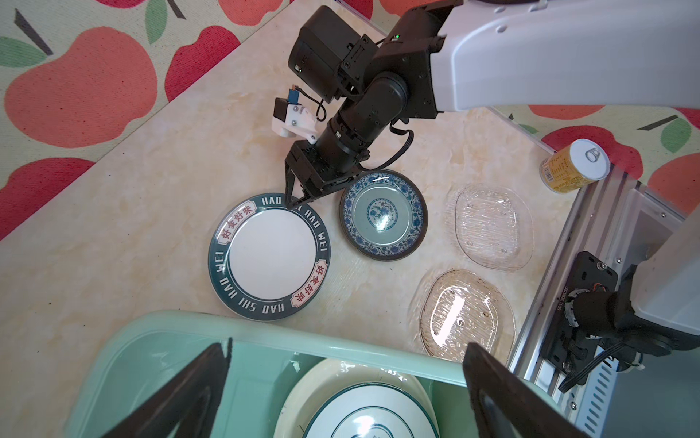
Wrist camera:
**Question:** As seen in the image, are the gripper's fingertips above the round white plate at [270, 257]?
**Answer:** no

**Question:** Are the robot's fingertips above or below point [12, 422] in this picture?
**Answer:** above

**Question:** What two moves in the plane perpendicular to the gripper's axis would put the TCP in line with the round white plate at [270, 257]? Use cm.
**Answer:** left by 11.7 and down by 14.1

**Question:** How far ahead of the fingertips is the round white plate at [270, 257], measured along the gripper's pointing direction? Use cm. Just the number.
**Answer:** 25.2

